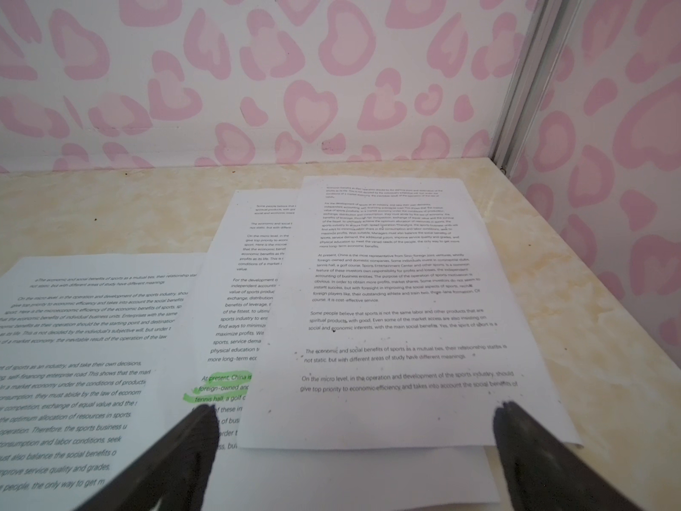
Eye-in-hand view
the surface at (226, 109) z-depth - 39.6 centimetres
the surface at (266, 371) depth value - 19.8 centimetres
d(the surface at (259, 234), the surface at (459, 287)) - 20.1 centimetres
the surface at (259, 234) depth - 30.2 centimetres
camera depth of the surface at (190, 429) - 8.2 centimetres
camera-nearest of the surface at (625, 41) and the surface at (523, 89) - the surface at (625, 41)
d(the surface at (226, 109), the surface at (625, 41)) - 45.8 centimetres
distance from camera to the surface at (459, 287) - 24.6 centimetres
